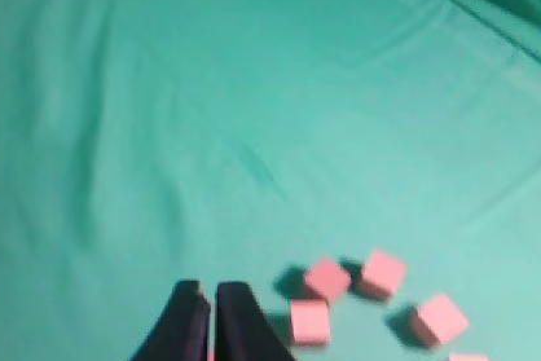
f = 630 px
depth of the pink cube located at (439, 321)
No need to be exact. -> about 52 centimeters
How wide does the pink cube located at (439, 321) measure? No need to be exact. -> about 4 centimeters
